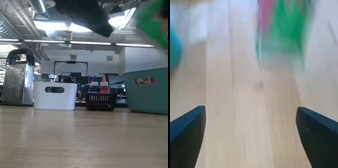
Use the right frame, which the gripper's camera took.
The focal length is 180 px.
Input: Report the point-to-point distance between the point at (207, 36) and the point at (177, 9). (in millimeters)
Output: about 135 millimetres
Input: Report the point-to-point distance between the point at (174, 71) and the point at (324, 126). (in millimeters)
Output: about 308 millimetres
Input: Report the point-to-point distance between the point at (213, 15) and the point at (173, 167). (in millimeters)
Output: about 354 millimetres
